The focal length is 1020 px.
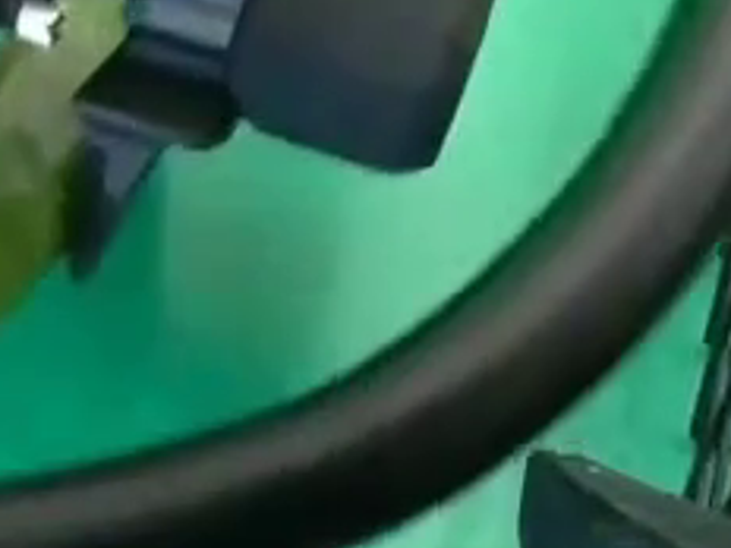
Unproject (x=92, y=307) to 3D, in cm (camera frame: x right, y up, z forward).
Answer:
(-7.7, -0.9, 28.1)

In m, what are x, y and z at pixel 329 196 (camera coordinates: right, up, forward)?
(-0.012, 0.023, 0.307)

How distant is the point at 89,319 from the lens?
10.97 inches

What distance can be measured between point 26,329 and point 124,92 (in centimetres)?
11.7

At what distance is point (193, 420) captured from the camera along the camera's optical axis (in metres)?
0.267

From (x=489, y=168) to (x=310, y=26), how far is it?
0.160 metres

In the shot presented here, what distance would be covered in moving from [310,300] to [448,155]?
0.065 m

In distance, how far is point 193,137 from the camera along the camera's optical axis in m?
0.182

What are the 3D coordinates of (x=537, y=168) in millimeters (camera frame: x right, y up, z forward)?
(48, 31, 320)

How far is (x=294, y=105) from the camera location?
17.1 centimetres

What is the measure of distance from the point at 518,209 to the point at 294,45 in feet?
0.515

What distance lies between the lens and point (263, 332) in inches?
11.12

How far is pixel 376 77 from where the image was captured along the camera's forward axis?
165 mm

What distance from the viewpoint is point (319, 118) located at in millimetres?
171

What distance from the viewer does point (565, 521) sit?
102 mm

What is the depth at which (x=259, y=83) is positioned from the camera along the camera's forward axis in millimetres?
170
